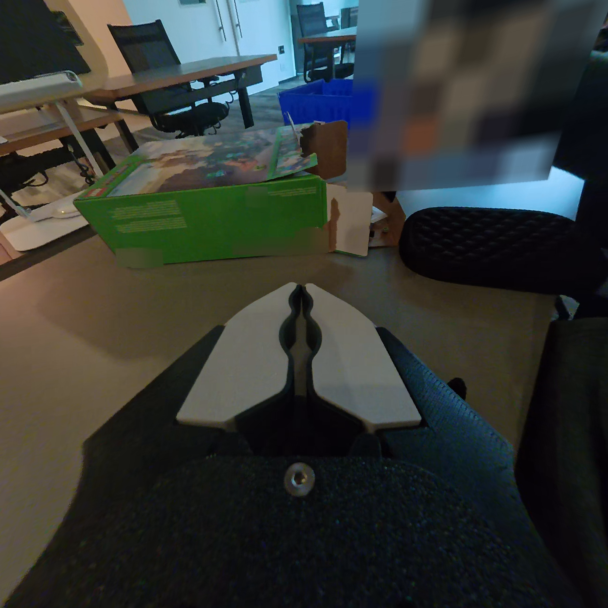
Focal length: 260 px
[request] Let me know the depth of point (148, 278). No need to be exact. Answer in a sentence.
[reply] The depth at point (148, 278) is 12 inches.
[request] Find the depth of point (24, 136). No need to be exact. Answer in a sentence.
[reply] Point (24, 136) has a depth from the camera of 45 inches.
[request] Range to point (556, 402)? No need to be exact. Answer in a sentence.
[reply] In camera coordinates, point (556, 402) has a depth of 7 inches.
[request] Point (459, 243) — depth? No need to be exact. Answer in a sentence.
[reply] Point (459, 243) has a depth from the camera of 11 inches.
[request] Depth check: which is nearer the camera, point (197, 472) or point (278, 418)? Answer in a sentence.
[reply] Measured from the camera, the closer of point (197, 472) and point (278, 418) is point (197, 472).
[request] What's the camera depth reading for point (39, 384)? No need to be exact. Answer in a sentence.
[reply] Along the camera's viewing axis, point (39, 384) is 9 inches out.
